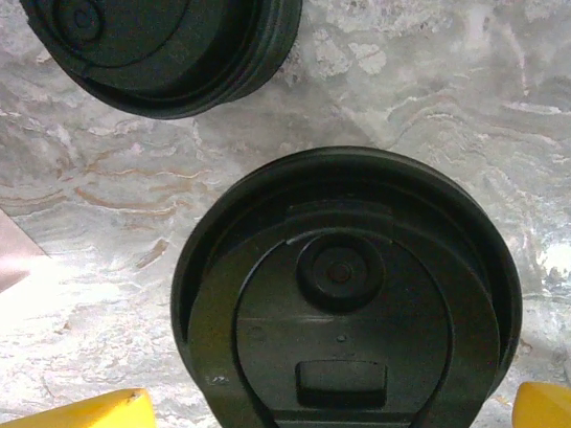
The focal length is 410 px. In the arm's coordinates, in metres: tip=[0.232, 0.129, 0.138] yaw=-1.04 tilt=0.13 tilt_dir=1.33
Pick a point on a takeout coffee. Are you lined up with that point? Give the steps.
Takeout coffee: pixel (344, 314)
Spot straight below the gripper: (336, 386)
Error right in the image ~ 0.003 m
Error up in the image ~ 0.020 m
Image right, in the arm's axes = (cos(yaw), sin(yaw)) = (cos(-1.04), sin(-1.04)) = (0.506, -0.862)
Image up, in the arm's axes = (-sin(yaw), cos(yaw)) = (0.862, 0.506)
Move = error right * image right + error up * image up = 0.003 * (0.506, -0.862) + 0.020 * (0.862, 0.506) = (0.019, 0.008) m
New position = tip + move = (0.232, 0.129) + (0.019, 0.008) = (0.251, 0.137) m
Length of the move = sqrt(0.019**2 + 0.008**2) = 0.021 m
Lined up (within 0.02 m)? 0.021 >= 0.02, so no
